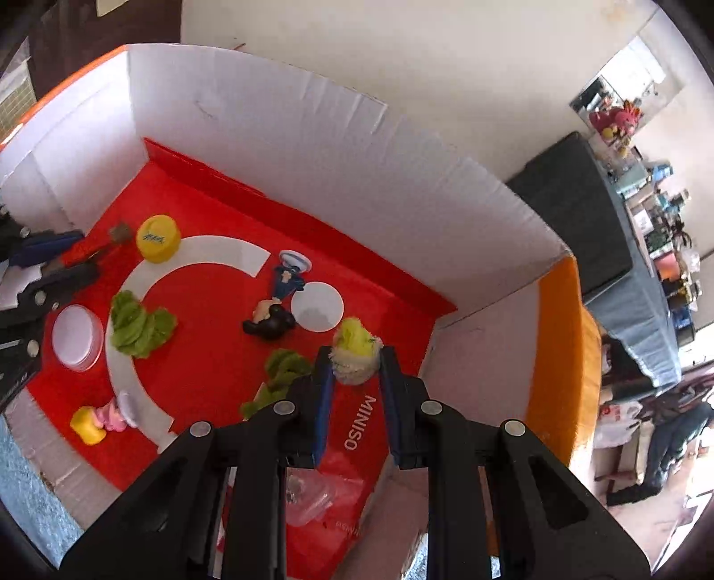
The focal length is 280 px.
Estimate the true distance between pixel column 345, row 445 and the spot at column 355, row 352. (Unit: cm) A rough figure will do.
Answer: 7 cm
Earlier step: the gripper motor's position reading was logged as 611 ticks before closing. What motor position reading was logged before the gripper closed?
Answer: The logged motor position reading was 611 ticks.
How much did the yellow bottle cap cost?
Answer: Can't tell from the photo.
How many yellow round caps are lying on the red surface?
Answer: One.
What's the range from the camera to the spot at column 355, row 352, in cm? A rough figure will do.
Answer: 11 cm
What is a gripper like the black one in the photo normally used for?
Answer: It is used to grasp, hold and move objects.
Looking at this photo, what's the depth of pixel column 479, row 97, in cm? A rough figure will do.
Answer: 77 cm
